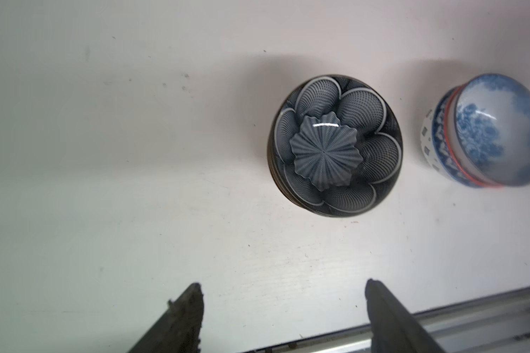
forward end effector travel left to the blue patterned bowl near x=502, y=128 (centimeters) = 22.2
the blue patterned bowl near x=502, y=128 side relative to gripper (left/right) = right
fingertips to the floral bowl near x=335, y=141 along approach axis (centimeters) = 16.2
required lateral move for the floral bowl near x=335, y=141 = right
